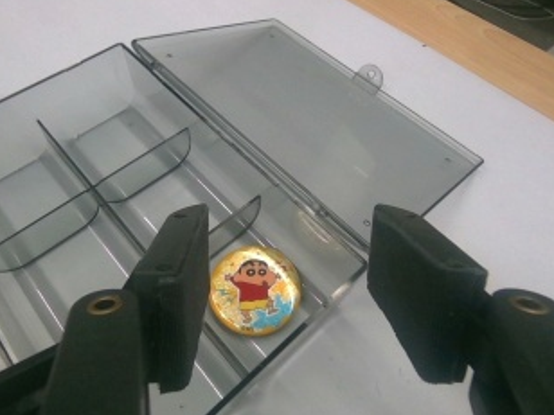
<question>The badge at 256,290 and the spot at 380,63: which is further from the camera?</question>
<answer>The spot at 380,63 sits farther back.</answer>
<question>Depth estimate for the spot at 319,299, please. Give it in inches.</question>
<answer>It's roughly 7.5 inches from the lens.</answer>
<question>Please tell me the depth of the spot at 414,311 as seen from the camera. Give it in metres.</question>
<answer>Maybe 0.079 metres.</answer>
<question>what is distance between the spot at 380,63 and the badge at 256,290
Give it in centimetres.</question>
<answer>Looks like 19.7 centimetres.</answer>
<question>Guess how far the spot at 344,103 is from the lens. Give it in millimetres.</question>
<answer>The camera is 265 millimetres from the spot at 344,103.</answer>
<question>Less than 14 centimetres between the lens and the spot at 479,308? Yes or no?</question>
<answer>Yes</answer>
